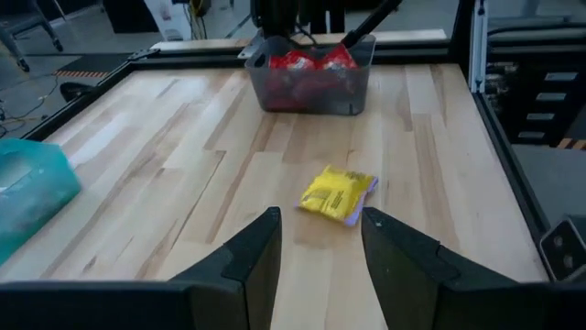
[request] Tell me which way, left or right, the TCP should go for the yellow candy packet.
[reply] right
